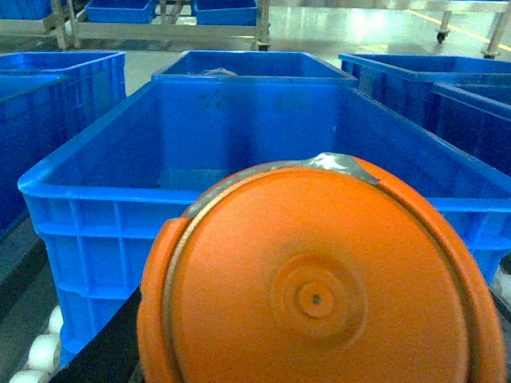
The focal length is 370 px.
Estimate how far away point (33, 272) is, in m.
0.410
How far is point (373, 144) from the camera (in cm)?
46.4
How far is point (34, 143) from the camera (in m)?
0.539
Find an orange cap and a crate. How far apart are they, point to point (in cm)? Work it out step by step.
Orange cap: at (312, 271), depth ≈ 7.3 cm
Crate: at (398, 81), depth ≈ 69.5 cm
Gap across the image ≈ 36.4 cm
Depth gap = 69.5 - 7.3 = 62.2 cm
Straight-line distance = sqrt(gap across the image^2 + depth gap^2) = sqrt(36.4^2 + 62.2^2) = 72.1 cm
